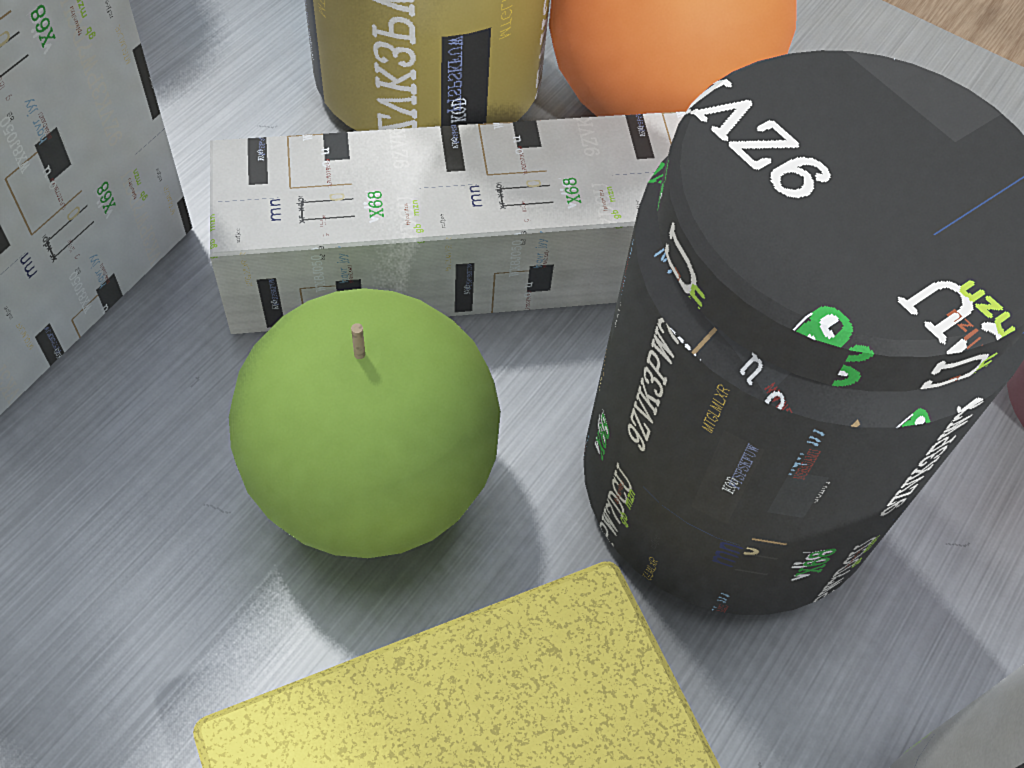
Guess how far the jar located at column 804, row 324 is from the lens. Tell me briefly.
Approximately 18.9 cm.
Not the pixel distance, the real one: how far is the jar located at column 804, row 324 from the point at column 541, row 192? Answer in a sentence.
It's about 13.4 cm.
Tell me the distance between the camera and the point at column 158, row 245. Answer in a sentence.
That's 33.0 cm.
